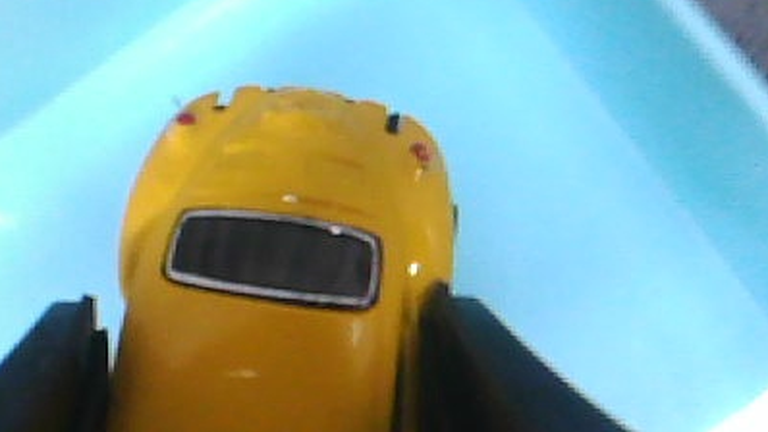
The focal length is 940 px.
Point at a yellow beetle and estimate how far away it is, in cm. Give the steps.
Position in the image: (288, 226)
Opposite edges: (117, 361), (411, 394)
Size in the image = √((411 − 117)² + (394 − 361)²) = 296 px
Actual size ≈ 3.6 cm
Distance from the camera = focal length × actual size / size in the image = 940 × 3.6 / 296 = 11.4 cm
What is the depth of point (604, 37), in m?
0.229
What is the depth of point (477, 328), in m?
0.106
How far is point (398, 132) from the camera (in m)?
0.128
